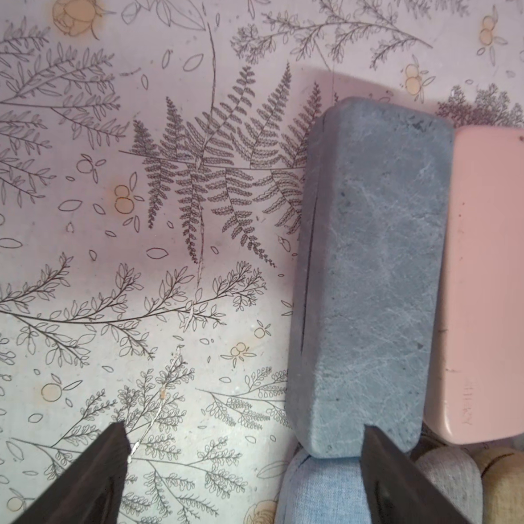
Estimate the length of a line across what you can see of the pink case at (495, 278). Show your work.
Actual span: about 16.1 cm
Endpoints: (477, 441), (512, 128)
Span in the image = sqrt((512 - 477)^2 + (441 - 128)^2) = 315 px
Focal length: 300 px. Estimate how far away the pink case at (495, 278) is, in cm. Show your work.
Depth = focal length * actual span / span in the image = 300 * 16.1 / 315 = 15.3 cm
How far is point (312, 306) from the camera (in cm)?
14.6
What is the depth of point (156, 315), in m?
0.156
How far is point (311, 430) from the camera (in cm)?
14.3
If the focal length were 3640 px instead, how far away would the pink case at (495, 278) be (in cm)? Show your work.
Depth = focal length * actual span / span in the image = 3640 * 16.1 / 315 = 186.0 cm
